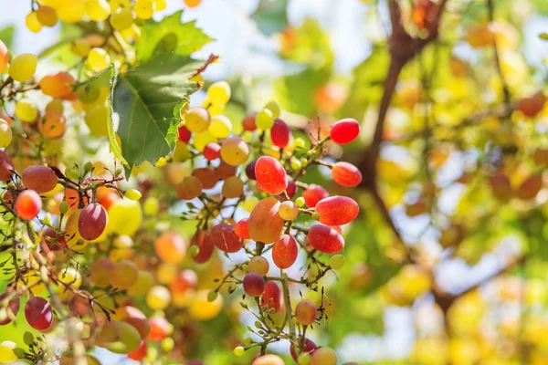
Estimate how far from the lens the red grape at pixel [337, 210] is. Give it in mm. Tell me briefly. 443 millimetres.
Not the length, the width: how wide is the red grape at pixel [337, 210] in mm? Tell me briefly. Roughly 13 millimetres.
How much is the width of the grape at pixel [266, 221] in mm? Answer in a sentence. That'd be about 15 millimetres.
